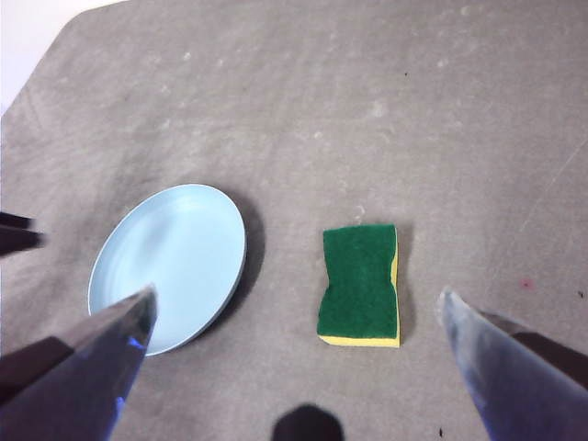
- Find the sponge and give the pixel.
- x=360, y=285
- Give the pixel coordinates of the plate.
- x=169, y=266
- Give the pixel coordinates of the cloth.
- I don't see the cloth anywhere in the frame.
